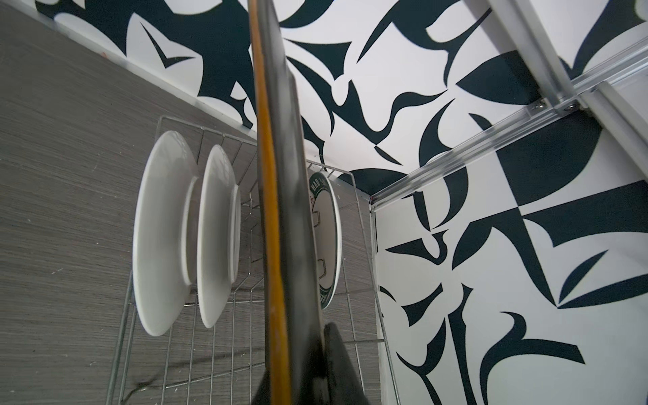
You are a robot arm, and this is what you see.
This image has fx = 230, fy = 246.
Of the spot at (378, 26) and the spot at (168, 149), the camera is farther from the spot at (378, 26).
The spot at (467, 59) sits 37.8 cm from the camera.
Going straight from the spot at (544, 125) to the spot at (451, 102) covers 17.0 cm.
Relative to the camera, the spot at (352, 76) sits at a depth of 41.8 cm.
Measured from the camera, the spot at (544, 125) is 42.2 cm away.
